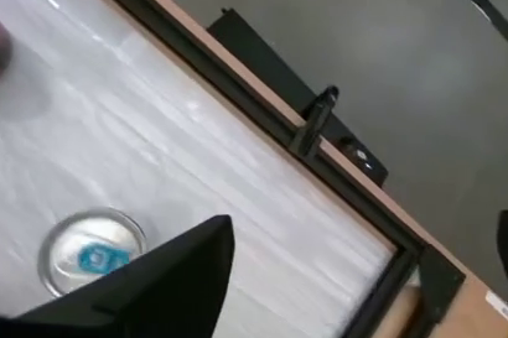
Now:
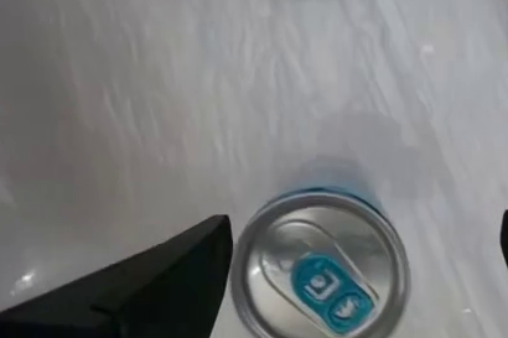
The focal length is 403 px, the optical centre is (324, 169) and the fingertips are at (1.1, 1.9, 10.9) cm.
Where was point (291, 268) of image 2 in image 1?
[76, 257]
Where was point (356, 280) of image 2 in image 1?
[116, 247]
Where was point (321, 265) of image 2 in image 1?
[93, 249]
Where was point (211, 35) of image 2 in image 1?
out of view
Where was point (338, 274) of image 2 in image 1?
[105, 250]
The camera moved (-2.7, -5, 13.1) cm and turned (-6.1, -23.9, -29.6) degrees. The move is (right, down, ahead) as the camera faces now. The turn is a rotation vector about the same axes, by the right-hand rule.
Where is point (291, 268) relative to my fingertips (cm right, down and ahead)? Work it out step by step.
In image 1: (76, 257)
Lens distortion: small
Without the rotation = (76, 257) rotated by (6.1, 23.9, 29.6) degrees = (265, 130)
Shift in y = 130 − 268 = -138 px
Pixels from centre = 130 − 169 = -39 px
Depth = (focal length × move down − pixels from centre × move ahead) ÷ shift = (403 × (-5) − (-39) × 13.1) ÷ (-138) = (-2015 − (-510.9)) ÷ (-138) = -1504.1 ÷ (-138) = 10.9 cm
Right of the camera = (x − centre x) × depth ÷ focal length = (291 − 324) × 10.9 ÷ 403 = -0.9 cm
Down from the camera = (y − centre y) × depth ÷ focal length = (268 − 169) × 10.9 ÷ 403 = 2.7 cm
From the fingertips = (right, down, depth) − fingertips = (-0.9, 2.7, 10.9) − (1.1, 1.9, 10.9) = (-2.0, 0.8, 0.0) cm
Between the fingers? yes
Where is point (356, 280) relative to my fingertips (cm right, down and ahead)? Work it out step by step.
In image 1: (116, 247)
Lens distortion: small
Without the rotation = (116, 247) rotated by (6.1, 23.9, 29.6) degrees = (295, 139)
Shift in y = 139 − 280 = -141 px
Pixels from centre = 139 − 169 = -30 px
Depth = (focal length × move down − pixels from centre × move ahead) ÷ shift = (403 × (-5) − (-30) × 13.1) ÷ (-141) = (-2015 − (-393)) ÷ (-141) = -1622 ÷ (-141) = 11.5 cm
Right of the camera = (x − centre x) × depth ÷ focal length = (356 − 324) × 11.5 ÷ 403 = 0.9 cm
Down from the camera = (y − centre y) × depth ÷ focal length = (280 − 169) × 11.5 ÷ 403 = 3.2 cm
From the fingertips = (right, down, depth) − fingertips = (0.9, 3.2, 11.5) − (1.1, 1.9, 10.9) = (-0.2, 1.3, 0.6) cm
Between the fingers? maybe
